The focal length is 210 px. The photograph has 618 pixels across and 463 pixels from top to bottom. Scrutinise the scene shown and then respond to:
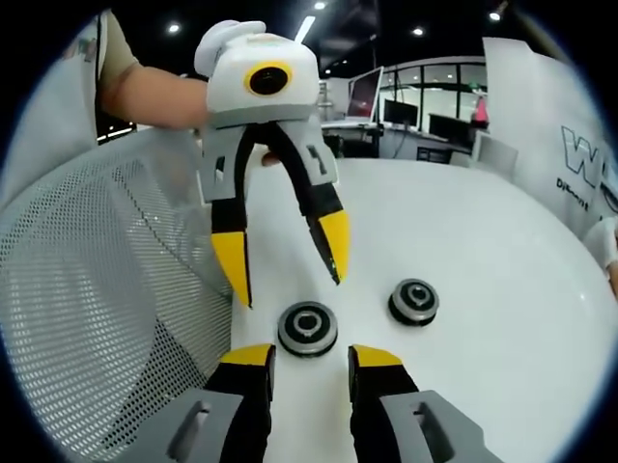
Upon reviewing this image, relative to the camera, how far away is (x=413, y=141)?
1685mm

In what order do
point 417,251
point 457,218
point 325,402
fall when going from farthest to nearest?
point 457,218
point 417,251
point 325,402

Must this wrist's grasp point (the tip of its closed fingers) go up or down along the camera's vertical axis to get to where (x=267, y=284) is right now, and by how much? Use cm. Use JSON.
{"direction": "up", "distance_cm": 2.5}

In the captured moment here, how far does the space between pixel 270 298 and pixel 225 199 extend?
0.10 meters

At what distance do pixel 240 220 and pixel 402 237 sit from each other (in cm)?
20.4

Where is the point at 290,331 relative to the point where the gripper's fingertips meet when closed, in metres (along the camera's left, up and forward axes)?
(0.018, 0.004, 0.003)

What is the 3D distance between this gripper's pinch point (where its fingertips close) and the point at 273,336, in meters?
0.04

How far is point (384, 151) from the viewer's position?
2096 mm

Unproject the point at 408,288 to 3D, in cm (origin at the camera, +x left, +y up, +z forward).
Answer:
(-7.9, -3.6, 15.1)

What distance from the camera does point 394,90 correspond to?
314.1cm

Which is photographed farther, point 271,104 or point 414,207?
point 414,207

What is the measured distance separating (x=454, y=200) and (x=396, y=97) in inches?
171.93

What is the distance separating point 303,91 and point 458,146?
2.39 meters

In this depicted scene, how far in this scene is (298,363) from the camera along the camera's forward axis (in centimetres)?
12.6

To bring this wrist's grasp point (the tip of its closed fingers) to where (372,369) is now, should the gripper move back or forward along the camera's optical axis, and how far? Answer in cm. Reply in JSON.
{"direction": "back", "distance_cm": 5.4}

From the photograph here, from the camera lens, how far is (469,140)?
163.2 centimetres

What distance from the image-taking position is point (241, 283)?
0.12 metres

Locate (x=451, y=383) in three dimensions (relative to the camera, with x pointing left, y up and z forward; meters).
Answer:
(-0.103, -0.102, 0.098)

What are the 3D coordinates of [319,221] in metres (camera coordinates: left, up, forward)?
(-0.005, 0.015, 0.131)

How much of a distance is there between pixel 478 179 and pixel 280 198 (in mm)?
728

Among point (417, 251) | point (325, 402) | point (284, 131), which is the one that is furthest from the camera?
point (417, 251)

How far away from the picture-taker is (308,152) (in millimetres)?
135

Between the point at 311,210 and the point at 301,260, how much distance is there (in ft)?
0.30

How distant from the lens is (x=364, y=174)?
1.504 feet

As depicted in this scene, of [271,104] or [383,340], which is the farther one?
[383,340]

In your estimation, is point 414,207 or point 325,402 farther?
point 414,207

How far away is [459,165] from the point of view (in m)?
1.58
